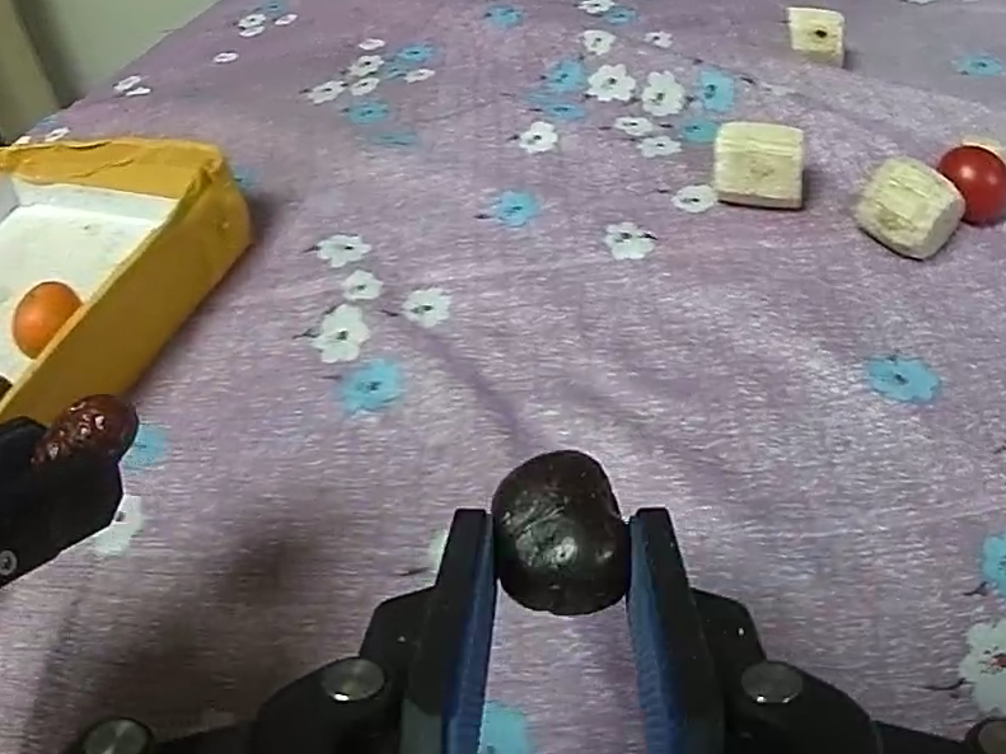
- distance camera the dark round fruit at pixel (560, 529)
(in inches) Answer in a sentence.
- The camera is separated from the dark round fruit at pixel (560, 529) by 4.2 inches.
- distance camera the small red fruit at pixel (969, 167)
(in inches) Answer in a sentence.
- The camera is separated from the small red fruit at pixel (969, 167) by 9.7 inches.
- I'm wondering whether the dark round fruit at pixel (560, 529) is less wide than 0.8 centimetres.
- no
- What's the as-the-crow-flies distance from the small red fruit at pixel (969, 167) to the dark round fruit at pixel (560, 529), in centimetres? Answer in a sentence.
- The distance of the small red fruit at pixel (969, 167) from the dark round fruit at pixel (560, 529) is about 21.9 centimetres.
